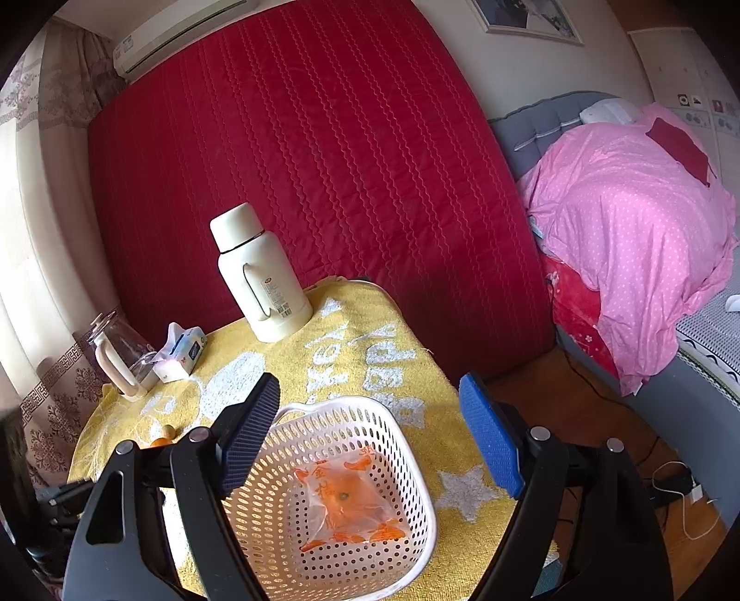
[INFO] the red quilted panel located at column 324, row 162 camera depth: 912 mm.
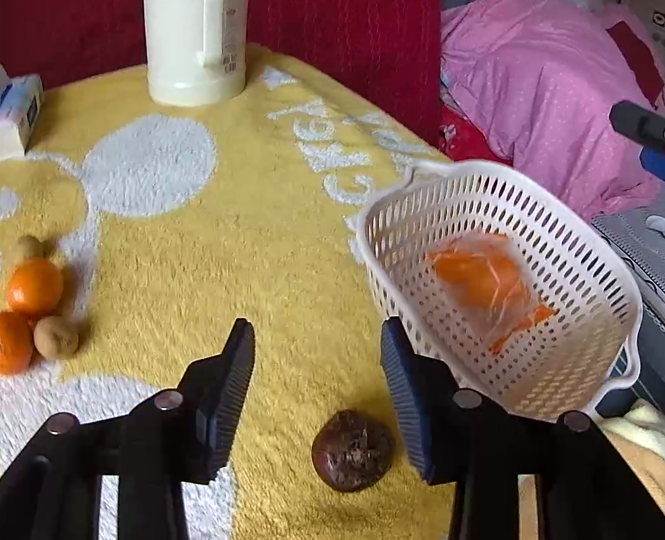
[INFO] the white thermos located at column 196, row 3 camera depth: 290 mm.
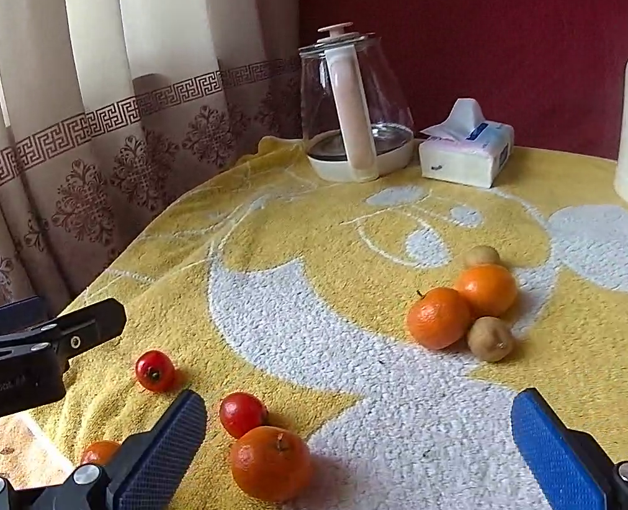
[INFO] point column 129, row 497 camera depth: 64 mm.
